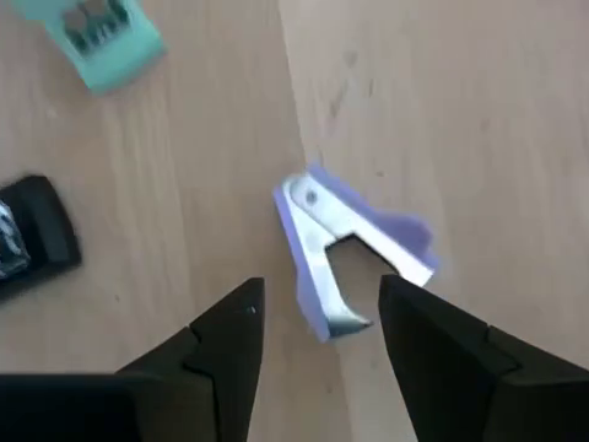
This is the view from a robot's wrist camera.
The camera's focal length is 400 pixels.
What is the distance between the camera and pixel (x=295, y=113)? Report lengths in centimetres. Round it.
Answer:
15 cm
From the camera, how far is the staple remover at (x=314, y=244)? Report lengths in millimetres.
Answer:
126 mm
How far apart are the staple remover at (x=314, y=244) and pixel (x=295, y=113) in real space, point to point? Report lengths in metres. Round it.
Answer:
0.05 m
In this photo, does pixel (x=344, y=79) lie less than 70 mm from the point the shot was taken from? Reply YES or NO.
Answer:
NO
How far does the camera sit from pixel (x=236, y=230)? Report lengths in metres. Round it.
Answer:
0.14 m
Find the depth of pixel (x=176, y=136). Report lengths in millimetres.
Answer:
145 mm
